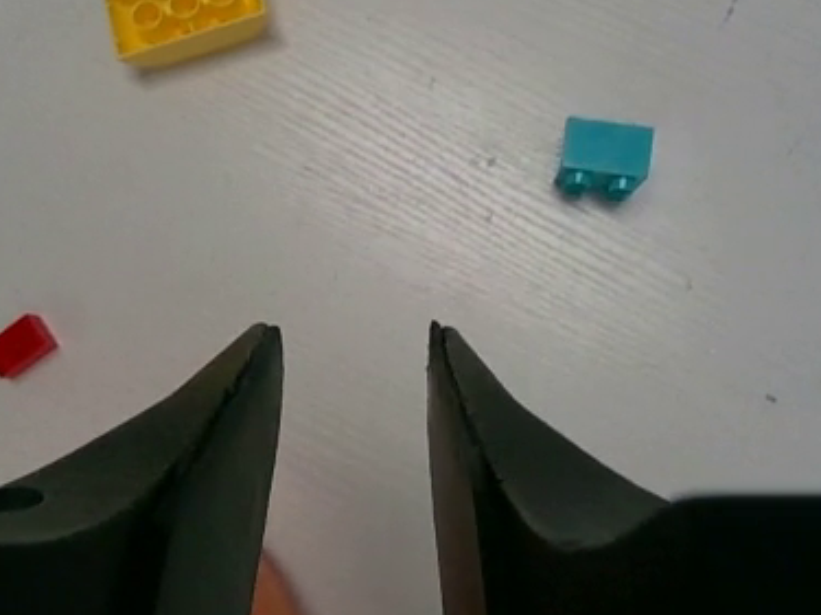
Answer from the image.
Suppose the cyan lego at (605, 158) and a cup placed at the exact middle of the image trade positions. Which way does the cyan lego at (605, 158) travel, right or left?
left
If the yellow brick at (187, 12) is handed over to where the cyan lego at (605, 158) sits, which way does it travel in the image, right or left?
right
